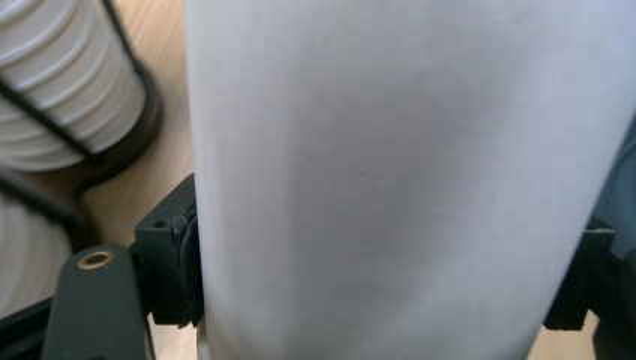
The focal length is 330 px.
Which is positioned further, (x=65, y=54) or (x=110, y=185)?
(x=110, y=185)

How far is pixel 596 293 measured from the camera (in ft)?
0.230

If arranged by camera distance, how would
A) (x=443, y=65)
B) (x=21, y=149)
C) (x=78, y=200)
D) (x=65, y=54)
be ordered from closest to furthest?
(x=443, y=65)
(x=65, y=54)
(x=21, y=149)
(x=78, y=200)

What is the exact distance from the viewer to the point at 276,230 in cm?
5.3

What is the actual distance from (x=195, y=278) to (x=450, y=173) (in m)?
0.061

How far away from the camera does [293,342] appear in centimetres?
6.2

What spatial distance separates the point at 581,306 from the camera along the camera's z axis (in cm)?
7.3

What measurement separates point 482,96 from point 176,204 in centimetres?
6.8

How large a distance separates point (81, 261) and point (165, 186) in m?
0.134

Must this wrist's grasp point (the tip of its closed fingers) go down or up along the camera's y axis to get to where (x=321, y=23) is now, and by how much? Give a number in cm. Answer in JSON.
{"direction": "up", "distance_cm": 2.1}

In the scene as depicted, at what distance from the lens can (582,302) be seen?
0.238ft

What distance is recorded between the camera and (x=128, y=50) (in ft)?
0.624

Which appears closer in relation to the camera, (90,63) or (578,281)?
(578,281)

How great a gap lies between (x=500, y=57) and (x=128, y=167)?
20.5cm

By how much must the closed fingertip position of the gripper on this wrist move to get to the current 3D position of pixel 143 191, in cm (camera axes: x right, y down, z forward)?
(-11.2, 0.4, 7.8)

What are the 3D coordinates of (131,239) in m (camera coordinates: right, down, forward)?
(-0.102, 0.032, 0.177)

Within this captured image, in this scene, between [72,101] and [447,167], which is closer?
[447,167]

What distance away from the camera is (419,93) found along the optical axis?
0.042m

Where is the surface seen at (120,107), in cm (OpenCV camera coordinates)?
(-10.8, -4.0, 17.8)

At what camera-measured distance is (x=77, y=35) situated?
0.141 meters

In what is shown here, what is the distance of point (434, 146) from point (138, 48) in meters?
0.254

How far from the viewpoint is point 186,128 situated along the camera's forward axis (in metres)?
0.210

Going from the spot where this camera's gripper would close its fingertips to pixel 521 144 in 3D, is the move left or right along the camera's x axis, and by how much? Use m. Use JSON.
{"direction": "right", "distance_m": 0.019}

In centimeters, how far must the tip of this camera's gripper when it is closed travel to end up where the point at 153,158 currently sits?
14.1

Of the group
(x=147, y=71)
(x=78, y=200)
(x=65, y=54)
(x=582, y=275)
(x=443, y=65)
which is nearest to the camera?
(x=443, y=65)

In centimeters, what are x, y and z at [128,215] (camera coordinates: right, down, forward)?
(-10.7, 2.0, 18.3)

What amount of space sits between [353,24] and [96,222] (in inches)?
7.60
